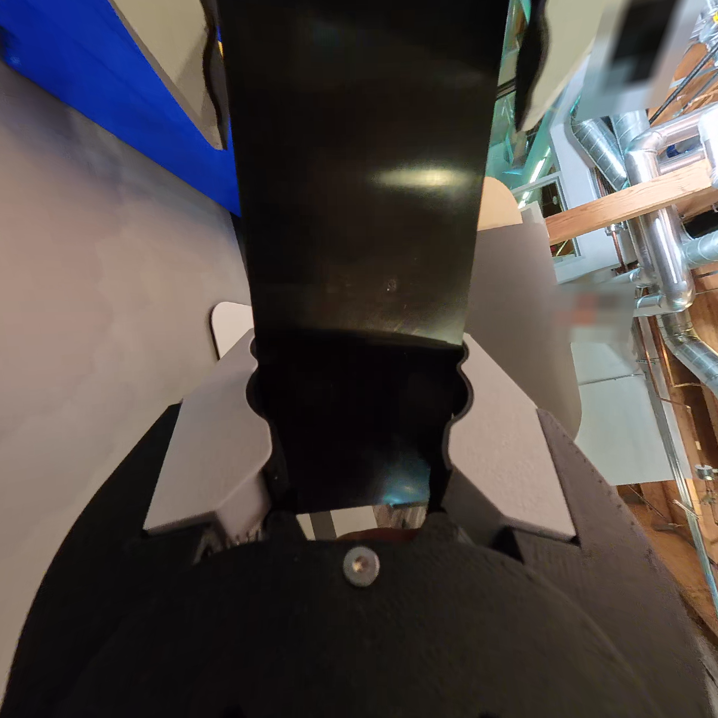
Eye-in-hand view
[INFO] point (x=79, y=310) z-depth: 19.3 cm
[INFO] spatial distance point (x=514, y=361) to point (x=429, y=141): 31.5 cm
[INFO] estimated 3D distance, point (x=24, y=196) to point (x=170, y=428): 21.8 cm
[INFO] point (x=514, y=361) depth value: 35.0 cm
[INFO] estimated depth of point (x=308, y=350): 10.4 cm
